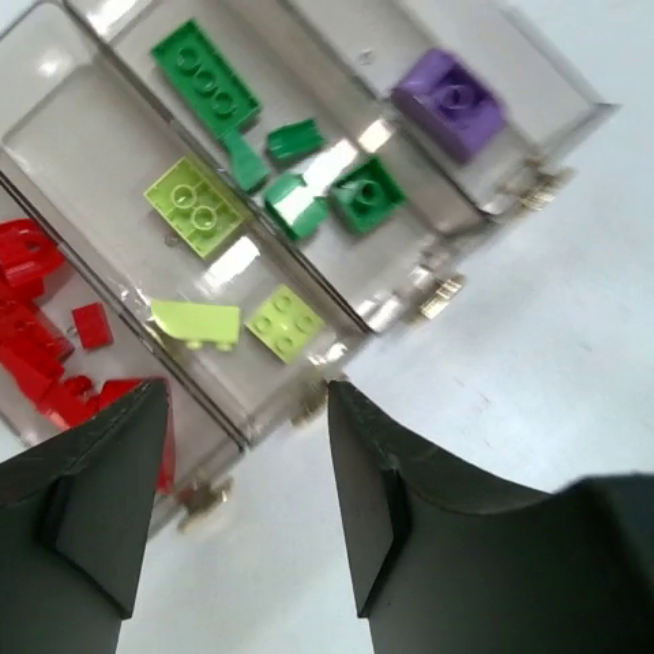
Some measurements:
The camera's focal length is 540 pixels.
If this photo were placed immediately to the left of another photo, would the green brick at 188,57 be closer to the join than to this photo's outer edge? No
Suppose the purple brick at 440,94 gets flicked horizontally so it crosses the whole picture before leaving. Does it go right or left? Left
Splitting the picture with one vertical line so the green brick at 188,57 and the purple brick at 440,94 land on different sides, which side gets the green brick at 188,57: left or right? Left
